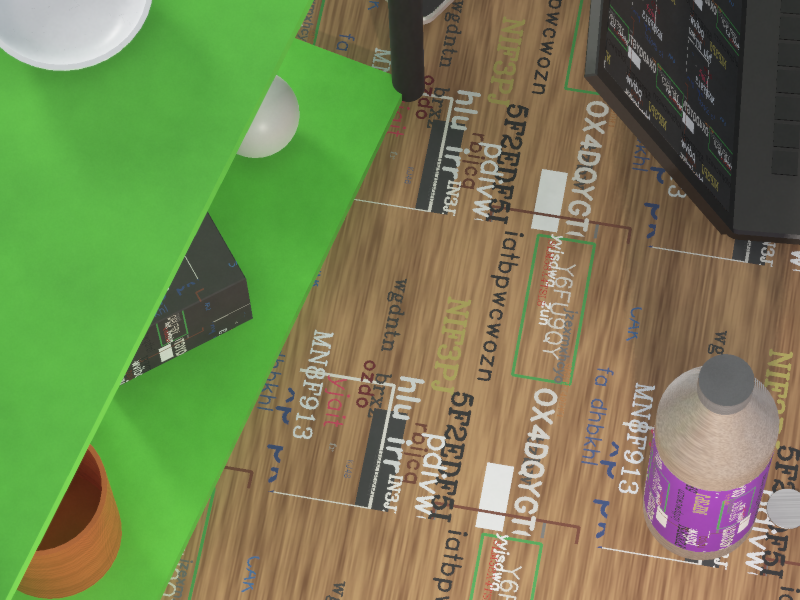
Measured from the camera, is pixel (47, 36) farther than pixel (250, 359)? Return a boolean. false
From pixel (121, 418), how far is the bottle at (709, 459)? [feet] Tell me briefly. Just about 1.2 ft.
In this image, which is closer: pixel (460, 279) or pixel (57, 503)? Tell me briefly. Going with pixel (57, 503).
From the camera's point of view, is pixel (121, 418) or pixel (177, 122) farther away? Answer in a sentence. That's pixel (121, 418).
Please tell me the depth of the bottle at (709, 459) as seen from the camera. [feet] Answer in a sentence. I'd estimate 5.3 ft.
